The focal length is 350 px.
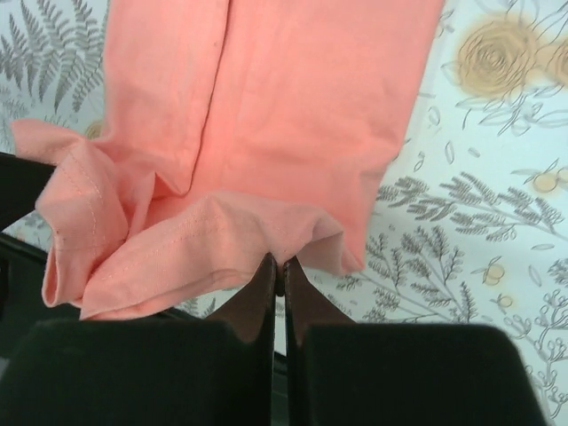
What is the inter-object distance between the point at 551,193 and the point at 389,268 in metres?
0.104

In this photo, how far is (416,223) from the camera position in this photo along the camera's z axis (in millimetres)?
226

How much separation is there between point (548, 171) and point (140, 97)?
0.276 m

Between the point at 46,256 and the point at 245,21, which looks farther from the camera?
the point at 46,256

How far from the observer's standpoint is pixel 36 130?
163 millimetres

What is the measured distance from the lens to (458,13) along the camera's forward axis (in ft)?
0.658

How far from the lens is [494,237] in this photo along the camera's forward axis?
8.43 inches

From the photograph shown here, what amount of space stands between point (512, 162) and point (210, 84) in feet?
0.667

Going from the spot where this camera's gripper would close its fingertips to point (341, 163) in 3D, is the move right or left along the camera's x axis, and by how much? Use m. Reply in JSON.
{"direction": "right", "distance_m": 0.039}

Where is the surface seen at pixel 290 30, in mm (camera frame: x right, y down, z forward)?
(4, -123, 229)

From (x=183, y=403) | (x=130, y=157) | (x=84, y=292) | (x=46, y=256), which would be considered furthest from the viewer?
(x=46, y=256)

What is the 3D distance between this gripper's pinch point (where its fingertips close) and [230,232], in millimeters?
29

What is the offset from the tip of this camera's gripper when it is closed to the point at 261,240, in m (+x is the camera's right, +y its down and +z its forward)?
(-0.008, -0.009, 0.000)

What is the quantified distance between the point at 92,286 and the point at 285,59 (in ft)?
0.592

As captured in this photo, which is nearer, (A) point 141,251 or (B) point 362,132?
(A) point 141,251

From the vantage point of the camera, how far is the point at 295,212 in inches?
5.58

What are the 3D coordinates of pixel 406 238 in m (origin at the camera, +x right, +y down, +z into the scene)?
(0.080, 0.014, 0.230)

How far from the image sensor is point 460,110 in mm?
208

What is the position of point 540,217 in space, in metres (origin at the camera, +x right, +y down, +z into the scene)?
(0.152, 0.001, 0.205)

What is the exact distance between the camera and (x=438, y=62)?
208mm

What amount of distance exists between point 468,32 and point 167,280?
21.4 cm

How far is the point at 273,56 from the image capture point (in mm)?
235

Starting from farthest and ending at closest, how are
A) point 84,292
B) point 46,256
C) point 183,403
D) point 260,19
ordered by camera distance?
point 46,256 → point 260,19 → point 84,292 → point 183,403

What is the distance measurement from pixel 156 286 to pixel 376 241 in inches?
5.75

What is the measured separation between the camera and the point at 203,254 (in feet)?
0.522

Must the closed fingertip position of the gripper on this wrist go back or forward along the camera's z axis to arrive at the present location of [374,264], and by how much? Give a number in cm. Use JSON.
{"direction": "forward", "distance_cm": 8.9}

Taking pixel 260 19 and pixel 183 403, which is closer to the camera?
pixel 183 403
